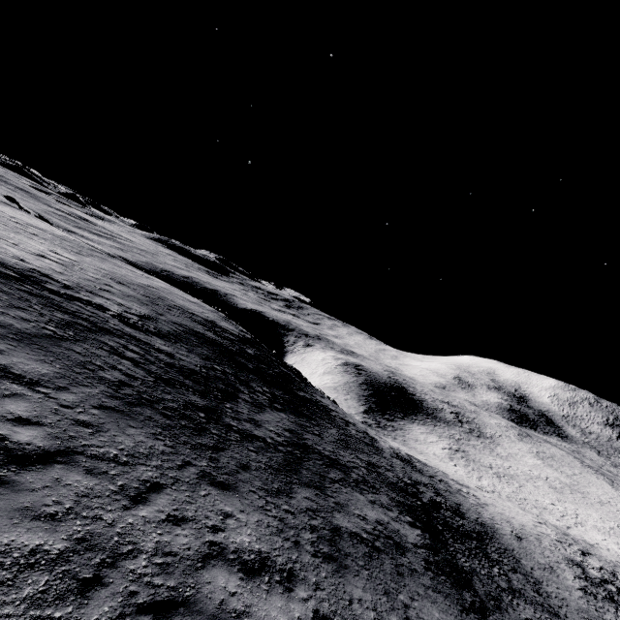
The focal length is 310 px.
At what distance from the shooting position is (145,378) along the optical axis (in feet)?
41.5

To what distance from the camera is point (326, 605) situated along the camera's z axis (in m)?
7.86

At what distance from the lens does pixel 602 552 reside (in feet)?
119

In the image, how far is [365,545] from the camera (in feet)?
38.9

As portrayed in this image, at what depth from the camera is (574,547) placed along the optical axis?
3119cm

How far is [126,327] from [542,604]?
28.1 metres

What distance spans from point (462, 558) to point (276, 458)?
12827 mm

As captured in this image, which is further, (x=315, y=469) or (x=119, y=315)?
(x=119, y=315)

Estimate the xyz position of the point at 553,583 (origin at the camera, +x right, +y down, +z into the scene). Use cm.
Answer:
(1685, 1893, 2144)

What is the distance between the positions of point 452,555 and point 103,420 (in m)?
18.7

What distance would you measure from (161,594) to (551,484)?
85578 mm

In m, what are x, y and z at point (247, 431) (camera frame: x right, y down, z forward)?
(-2.86, 5.57, 14.20)

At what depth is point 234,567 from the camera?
281 inches

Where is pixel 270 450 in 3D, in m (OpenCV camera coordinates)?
(-1.76, 6.33, 13.91)

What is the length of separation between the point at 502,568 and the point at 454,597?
985cm

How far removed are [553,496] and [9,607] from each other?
79.5m

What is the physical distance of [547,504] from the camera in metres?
52.8

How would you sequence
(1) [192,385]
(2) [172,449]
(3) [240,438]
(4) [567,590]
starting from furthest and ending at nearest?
(4) [567,590] > (1) [192,385] > (3) [240,438] > (2) [172,449]

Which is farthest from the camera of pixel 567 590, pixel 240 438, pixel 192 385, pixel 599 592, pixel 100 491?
pixel 599 592

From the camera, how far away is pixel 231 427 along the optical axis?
13.5m

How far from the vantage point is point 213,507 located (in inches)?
335

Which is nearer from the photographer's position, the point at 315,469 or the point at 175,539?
the point at 175,539

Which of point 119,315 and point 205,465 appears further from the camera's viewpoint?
point 119,315
